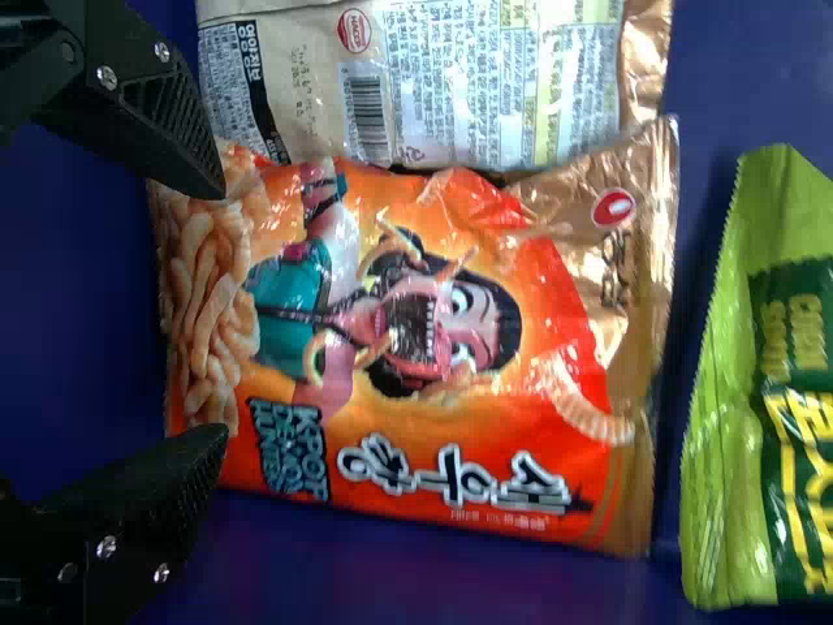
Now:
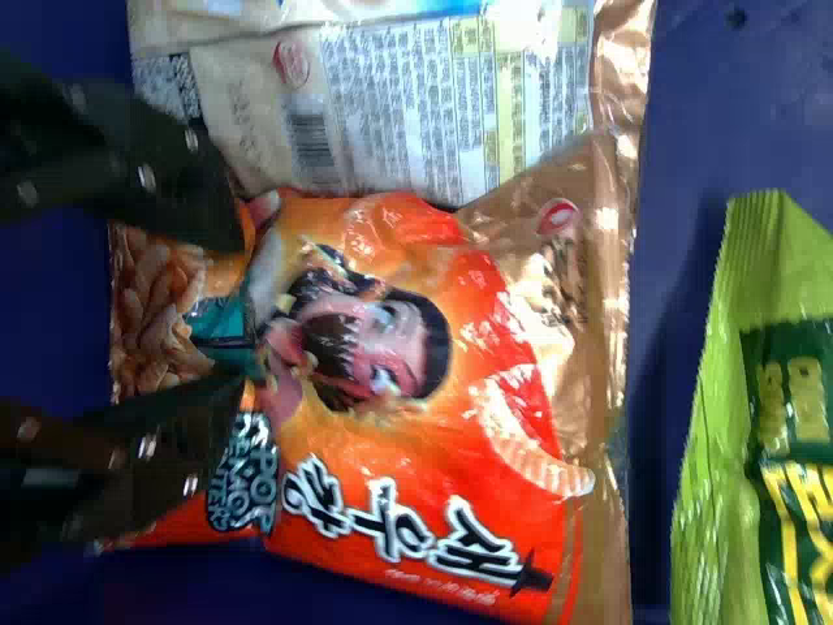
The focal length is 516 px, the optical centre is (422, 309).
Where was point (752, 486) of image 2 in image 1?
[756, 414]
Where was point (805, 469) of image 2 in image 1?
[804, 396]
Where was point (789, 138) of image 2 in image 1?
[799, 98]
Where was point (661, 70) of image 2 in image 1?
[677, 37]
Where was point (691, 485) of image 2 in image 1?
[700, 417]
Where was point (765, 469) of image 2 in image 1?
[768, 397]
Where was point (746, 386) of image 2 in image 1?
[752, 324]
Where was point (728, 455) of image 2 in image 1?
[734, 387]
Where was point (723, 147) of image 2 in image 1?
[735, 108]
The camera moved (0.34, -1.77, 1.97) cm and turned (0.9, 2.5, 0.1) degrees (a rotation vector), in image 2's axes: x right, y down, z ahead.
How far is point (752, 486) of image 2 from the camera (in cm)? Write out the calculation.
Same point in image 1: (756, 414)
Lens distortion: small
Corrected for the turn = (756, 414) rotated by (-0.9, -2.5, -0.1) degrees = (726, 419)
Disparity in y = 419 - 486 = -67 px
Pixels from centre = 419 - 309 = 110 px
Depth = (focal length * move down - pixels from centre * move ahead) / disparity = (516 * (-1.77) - 110 * 1.97) / (-67) = (-913.32 - 216.7) / (-67) = -1130.02 / (-67) = 16.9 cm
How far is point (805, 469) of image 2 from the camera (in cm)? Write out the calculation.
Same point in image 1: (804, 396)
Lens distortion: small
Corrected for the turn = (804, 396) rotated by (-0.9, -2.5, -0.1) degrees = (771, 401)
Disparity in y = 401 - 469 = -68 px
Pixels from centre = 401 - 309 = 92 px
Depth = (focal length * move down - pixels from centre * move ahead) / disparity = (516 * (-1.77) - 92 * 1.97) / (-68) = (-913.32 - 181.24) / (-68) = -1094.56 / (-68) = 16.1 cm
